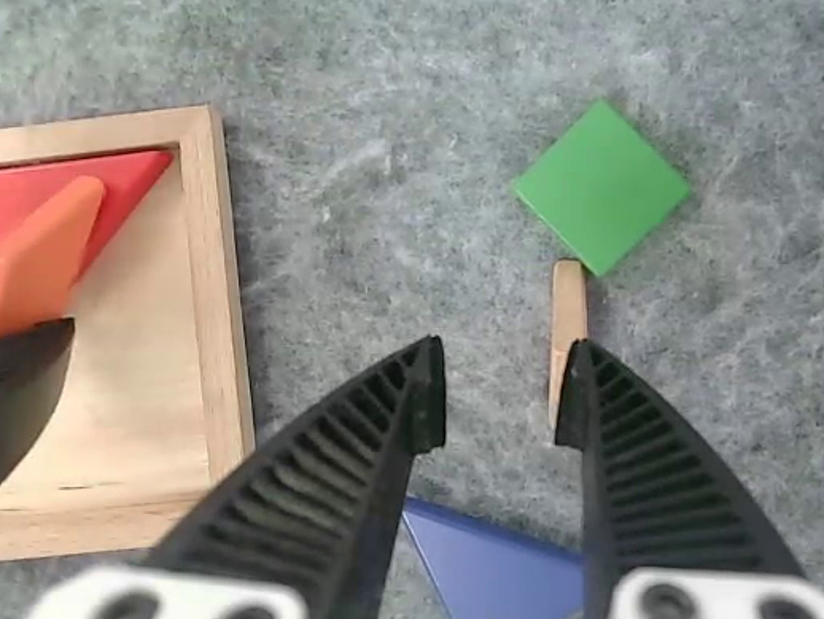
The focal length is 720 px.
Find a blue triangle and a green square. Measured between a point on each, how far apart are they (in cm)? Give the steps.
Blue triangle: pixel (501, 559), depth ≈ 19.5 cm
Green square: pixel (600, 185), depth ≈ 19.8 cm
Offset in the image plane ≈ 10.5 cm
Depth offset = 19.8 − 19.5 = 0.3 cm
Distance = √(offset in the image plane² + depth offset²) = √(10.5² + 0.3²) = 10.5 cm
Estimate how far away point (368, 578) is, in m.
0.087
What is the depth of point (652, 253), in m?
0.205
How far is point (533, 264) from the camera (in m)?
0.207
